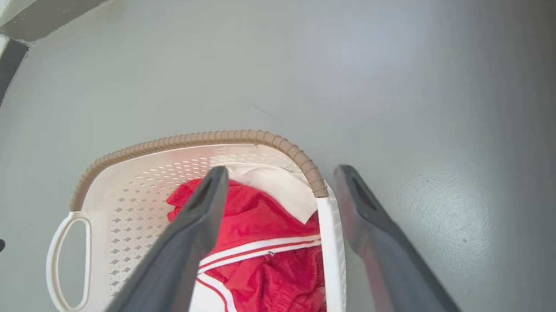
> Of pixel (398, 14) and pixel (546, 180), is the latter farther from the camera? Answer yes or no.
No
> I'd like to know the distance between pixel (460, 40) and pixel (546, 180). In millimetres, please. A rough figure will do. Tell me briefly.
Straight line: 161 millimeters.
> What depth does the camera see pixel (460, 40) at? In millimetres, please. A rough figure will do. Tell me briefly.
Estimated at 289 millimeters.
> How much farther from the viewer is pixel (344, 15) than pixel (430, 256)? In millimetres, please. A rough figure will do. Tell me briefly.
About 81 millimeters further away.
